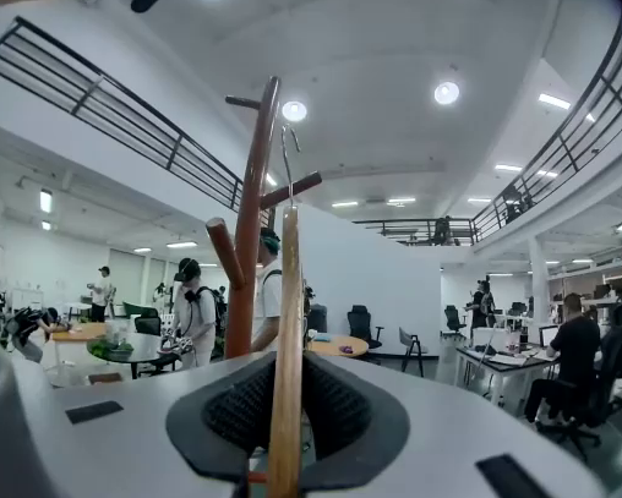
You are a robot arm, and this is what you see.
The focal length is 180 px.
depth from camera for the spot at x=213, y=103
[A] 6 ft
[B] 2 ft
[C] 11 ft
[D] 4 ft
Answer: [C] 11 ft
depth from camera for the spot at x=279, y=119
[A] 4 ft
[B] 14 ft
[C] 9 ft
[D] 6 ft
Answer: [B] 14 ft
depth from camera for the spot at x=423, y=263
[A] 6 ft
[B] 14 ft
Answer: [B] 14 ft
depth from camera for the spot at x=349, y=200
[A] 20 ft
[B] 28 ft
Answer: [B] 28 ft
